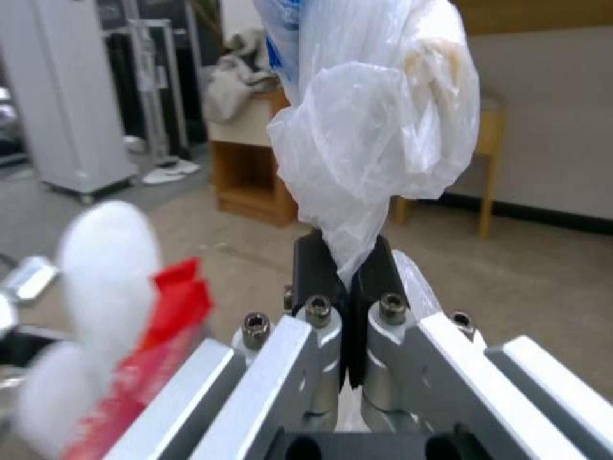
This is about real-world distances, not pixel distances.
The distance separating the spot at pixel (73, 75) and the spot at pixel (400, 365) is roughly 2.10 meters.
The estimated depth of the spot at pixel (594, 214) from the camera is 1.23 meters.
The range offset of the spot at pixel (73, 75) beyond the spot at pixel (463, 365) is 1.56 meters.
In this photo, of the spot at pixel (60, 204) and the spot at pixel (400, 365), the more distant one is the spot at pixel (60, 204).
The distance from the spot at pixel (109, 92) to the spot at pixel (594, 214) is 2.43 meters.
Between the spot at pixel (109, 92) and the spot at pixel (384, 261), the one more in the foreground is the spot at pixel (384, 261).
